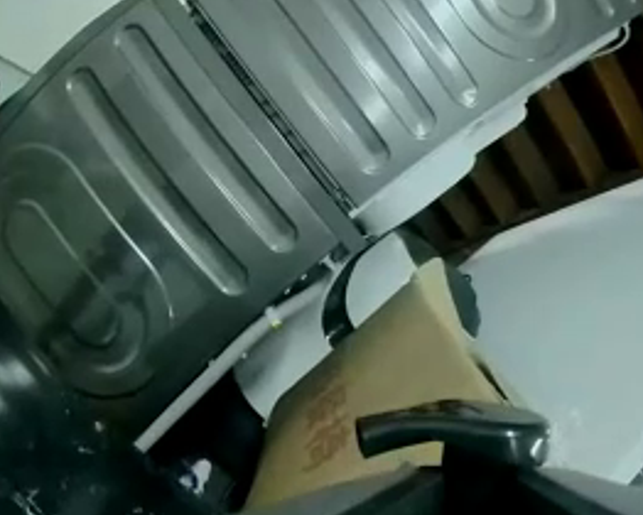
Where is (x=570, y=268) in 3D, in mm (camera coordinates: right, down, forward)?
(1063, 32, 1362)

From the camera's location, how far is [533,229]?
187.4 centimetres

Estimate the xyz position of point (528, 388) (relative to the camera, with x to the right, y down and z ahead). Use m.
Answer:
(0.652, 0.436, 1.028)

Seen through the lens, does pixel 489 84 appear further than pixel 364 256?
No

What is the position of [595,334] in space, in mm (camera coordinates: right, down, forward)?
(870, 250, 960)

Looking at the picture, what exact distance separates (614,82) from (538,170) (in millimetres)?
595

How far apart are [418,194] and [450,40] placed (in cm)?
26.0

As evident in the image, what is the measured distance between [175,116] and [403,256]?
0.93 metres

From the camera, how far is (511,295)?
1.58 meters

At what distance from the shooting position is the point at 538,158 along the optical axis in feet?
5.39

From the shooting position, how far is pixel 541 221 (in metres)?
1.81

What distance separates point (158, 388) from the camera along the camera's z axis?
0.58 metres

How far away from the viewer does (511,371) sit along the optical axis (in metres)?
1.17

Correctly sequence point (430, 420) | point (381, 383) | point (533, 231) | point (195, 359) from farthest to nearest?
1. point (533, 231)
2. point (195, 359)
3. point (381, 383)
4. point (430, 420)

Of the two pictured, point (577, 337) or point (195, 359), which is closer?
point (195, 359)

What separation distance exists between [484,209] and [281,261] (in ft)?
5.81

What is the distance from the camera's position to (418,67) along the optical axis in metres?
0.54

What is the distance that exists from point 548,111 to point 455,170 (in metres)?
1.20

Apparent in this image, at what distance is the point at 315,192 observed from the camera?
1.826ft

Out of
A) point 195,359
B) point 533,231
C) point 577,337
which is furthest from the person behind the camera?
point 533,231

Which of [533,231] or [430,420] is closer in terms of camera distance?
[430,420]

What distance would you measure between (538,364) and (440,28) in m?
1.07

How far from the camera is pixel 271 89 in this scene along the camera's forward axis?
1.772ft
